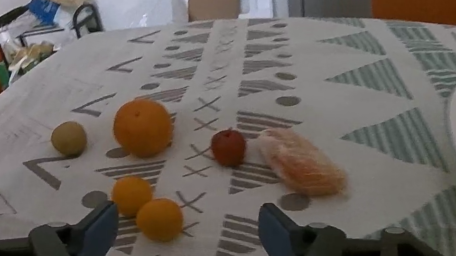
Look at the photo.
Confirm or deny: the small red fruit at 228,145 is wider than 1 cm. (yes/no) -> Yes
how far is the small red fruit at 228,145 from the orange fruit at 141,121 in real life
Answer in cm. Digits only. -> 6.0
Hey, how wide's the orange fruit at 141,121 in cm? Digits only. -> 4.1
Work out how far the orange fruit at 141,121 is from the camera's viewpoint. Answer in cm. Digits only. -> 23.6
What is the distance between the camera and the small red fruit at 228,145 in cm? Digits only. -> 22.4
